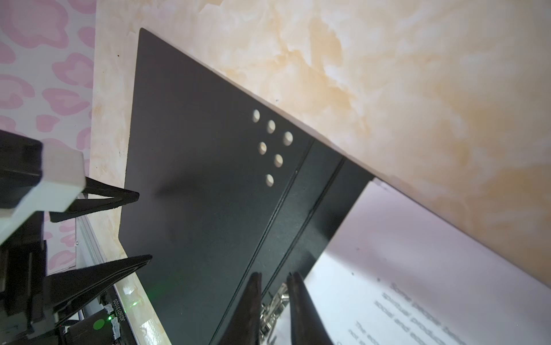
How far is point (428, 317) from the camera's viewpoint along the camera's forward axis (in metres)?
0.087

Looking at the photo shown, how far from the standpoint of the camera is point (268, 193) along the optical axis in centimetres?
13.3

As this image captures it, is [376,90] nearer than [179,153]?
Yes

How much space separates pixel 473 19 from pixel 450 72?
17 millimetres

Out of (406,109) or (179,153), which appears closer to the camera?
(406,109)

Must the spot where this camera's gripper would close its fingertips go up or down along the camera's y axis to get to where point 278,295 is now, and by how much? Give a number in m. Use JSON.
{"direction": "down", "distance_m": 0.030}

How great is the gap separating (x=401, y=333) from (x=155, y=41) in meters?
0.289

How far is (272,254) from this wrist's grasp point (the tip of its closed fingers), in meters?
0.042

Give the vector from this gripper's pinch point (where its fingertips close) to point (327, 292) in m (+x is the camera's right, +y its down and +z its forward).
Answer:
(0.033, 0.016, 0.020)

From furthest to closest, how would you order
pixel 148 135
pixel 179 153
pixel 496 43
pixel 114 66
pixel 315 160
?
pixel 114 66 > pixel 148 135 > pixel 179 153 > pixel 315 160 > pixel 496 43

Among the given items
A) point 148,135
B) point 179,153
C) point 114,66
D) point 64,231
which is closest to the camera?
point 179,153

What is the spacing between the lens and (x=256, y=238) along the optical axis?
0.144 m

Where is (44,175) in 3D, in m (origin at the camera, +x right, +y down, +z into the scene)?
(-0.127, 0.001, 0.107)

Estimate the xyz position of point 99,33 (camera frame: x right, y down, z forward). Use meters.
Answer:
(-0.260, -0.196, 0.289)

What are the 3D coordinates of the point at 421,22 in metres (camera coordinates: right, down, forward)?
(0.061, -0.058, 0.079)

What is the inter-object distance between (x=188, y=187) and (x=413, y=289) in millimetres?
183

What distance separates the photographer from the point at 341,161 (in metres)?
0.103

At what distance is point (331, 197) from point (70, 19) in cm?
51.4

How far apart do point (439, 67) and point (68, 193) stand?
8.06 inches

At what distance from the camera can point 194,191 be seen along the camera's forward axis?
185 mm

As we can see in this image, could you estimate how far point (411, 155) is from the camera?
0.086 metres

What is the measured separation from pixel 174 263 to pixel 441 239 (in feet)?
0.805

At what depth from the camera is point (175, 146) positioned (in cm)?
19.6

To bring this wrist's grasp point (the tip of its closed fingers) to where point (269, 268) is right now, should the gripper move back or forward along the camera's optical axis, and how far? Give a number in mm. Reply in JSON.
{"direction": "forward", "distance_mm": 45}

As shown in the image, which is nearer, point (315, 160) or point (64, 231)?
point (315, 160)

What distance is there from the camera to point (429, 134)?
0.082 metres

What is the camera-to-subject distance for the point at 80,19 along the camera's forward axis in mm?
340
